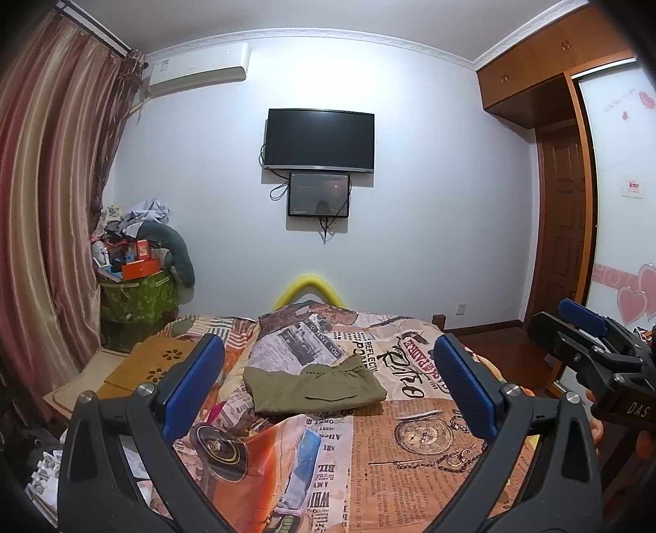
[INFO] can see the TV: True
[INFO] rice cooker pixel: Not in view
